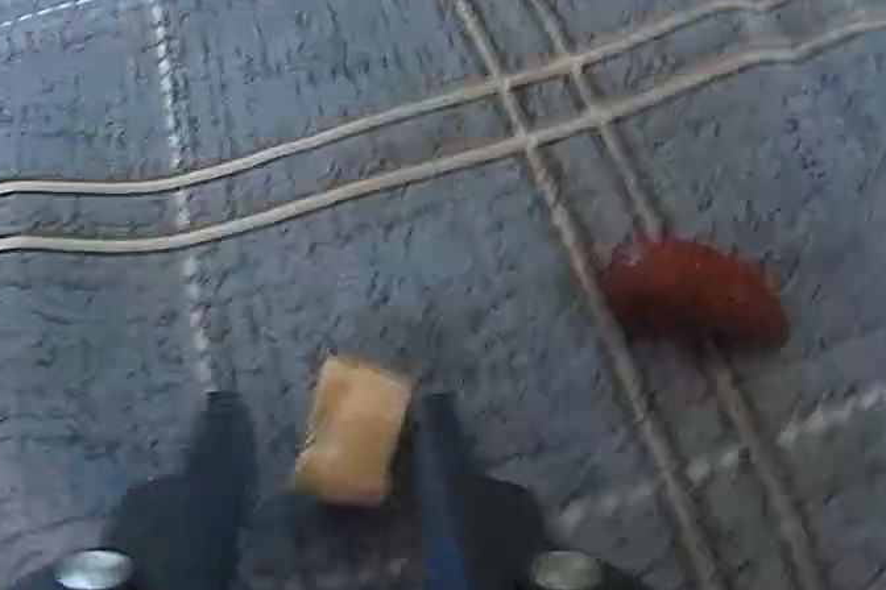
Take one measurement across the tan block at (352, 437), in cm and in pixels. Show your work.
True size ≈ 2.2 cm
Edges: (336, 506), (370, 363)
Size in pixels = √((370 − 336)² + (506 − 363)²) = 147 px
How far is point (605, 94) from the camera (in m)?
0.156
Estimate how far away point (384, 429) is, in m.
0.112
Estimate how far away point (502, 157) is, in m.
0.154
